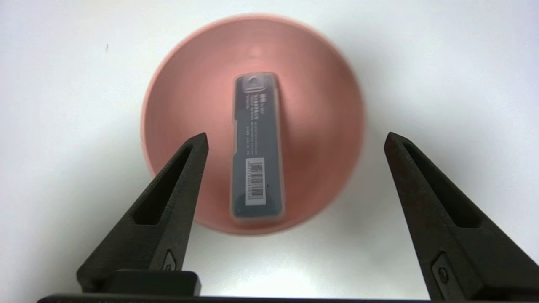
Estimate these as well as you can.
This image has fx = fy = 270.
how wide would u say the case is
(A) 3 cm
(B) 16 cm
(C) 7 cm
Answer: A
how far is the case at pixel (x=256, y=145) from the bowl at pixel (x=316, y=126) in real life
(A) 3 cm
(B) 2 cm
(C) 1 cm
(D) 7 cm
Answer: D
depth of the case
(A) 11 cm
(B) 20 cm
Answer: B
